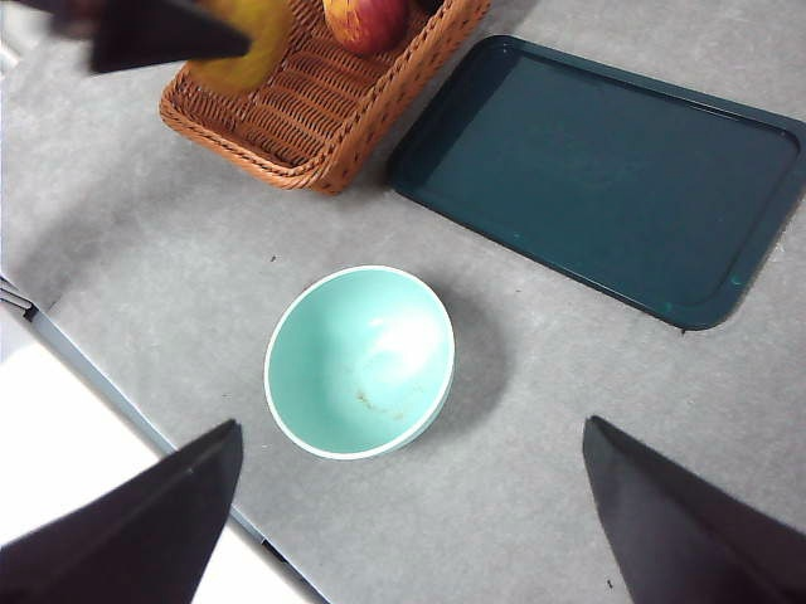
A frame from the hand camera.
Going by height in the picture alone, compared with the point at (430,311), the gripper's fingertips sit lower.
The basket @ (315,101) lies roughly 433 millimetres from the fingertips.
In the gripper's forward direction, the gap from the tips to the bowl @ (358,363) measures 248 millimetres.
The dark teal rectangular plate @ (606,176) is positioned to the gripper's right.
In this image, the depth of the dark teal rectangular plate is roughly 395 millimetres.
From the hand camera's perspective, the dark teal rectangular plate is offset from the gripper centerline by 9 millimetres up.
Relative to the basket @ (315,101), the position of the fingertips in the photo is lower.
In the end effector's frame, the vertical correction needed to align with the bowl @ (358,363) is 111 millimetres down.
